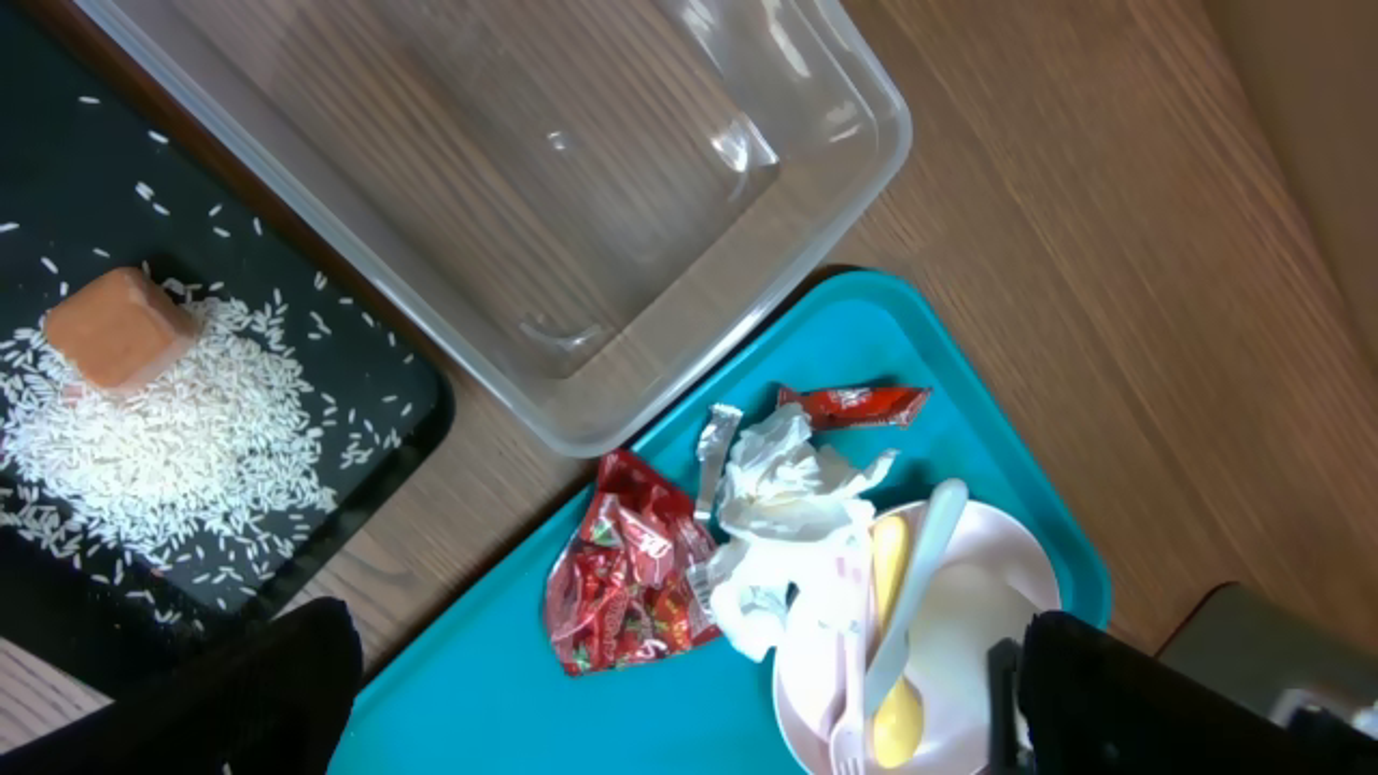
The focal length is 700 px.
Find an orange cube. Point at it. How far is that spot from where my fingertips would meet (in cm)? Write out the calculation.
Where the fingertips would meet: at (684, 637), depth ≈ 9.5 cm
Orange cube: at (119, 332), depth ≈ 27.0 cm
Ahead = object depth - fingertip depth = 27.0 - 9.5 = 17.5 cm
Right of the fingertips ≈ -22.2 cm
Down from the fingertips ≈ -5.6 cm
Total distance = sqrt(ahead^2 + right^2 + down^2) = sqrt(17.5^2 + (-22.2)^2 + (-5.6)^2) = 28.8 cm
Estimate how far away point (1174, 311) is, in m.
0.436
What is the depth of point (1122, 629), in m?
0.469
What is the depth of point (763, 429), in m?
0.348
